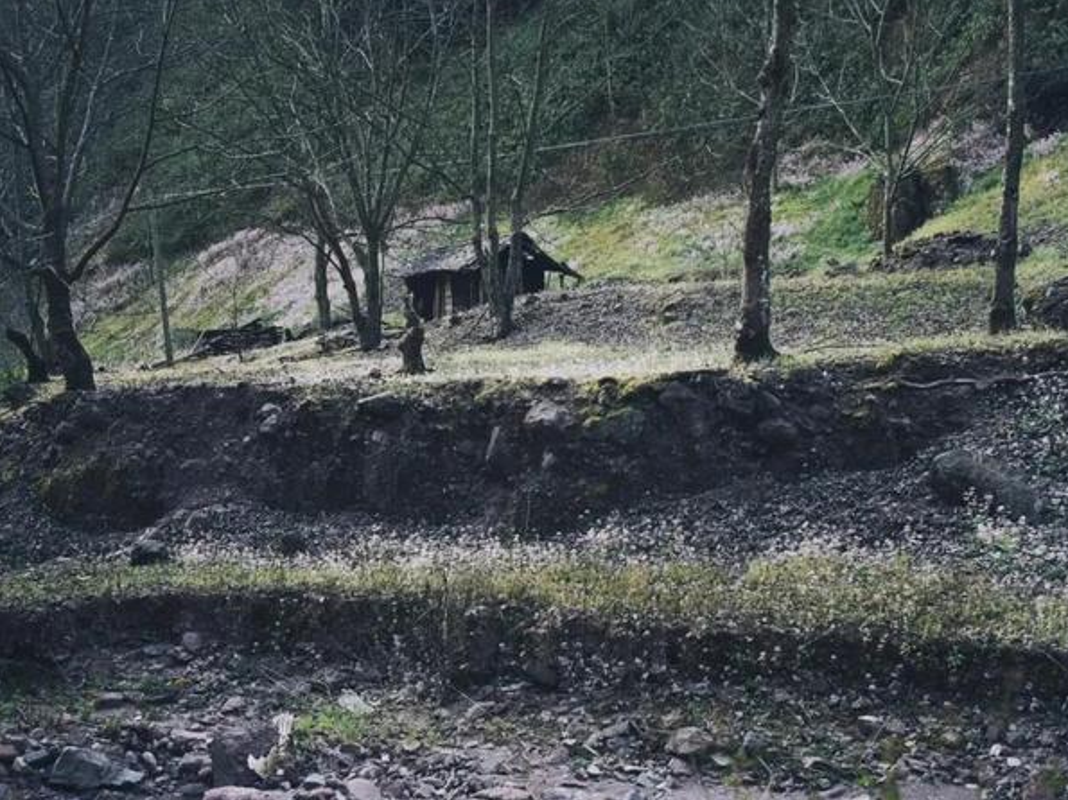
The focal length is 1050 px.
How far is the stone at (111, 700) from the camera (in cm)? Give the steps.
Endpoints: (92, 701), (133, 699)
True size ≈ 38.2 cm
Size in pixels = √((133 - 92)² + (701 - 699)²) = 41 px
Distance = focal length · true size / size in pixels = 1050 · 38.2 / 41 = 978.3 cm
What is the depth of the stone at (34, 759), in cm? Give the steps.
Endpoints: (14, 760), (59, 756)
True size ≈ 37.7 cm
Size in pixels = √((59 - 14)² + (760 - 756)²) = 45 px
Distance = focal length · true size / size in pixels = 1050 · 37.7 / 45 = 879.7 cm
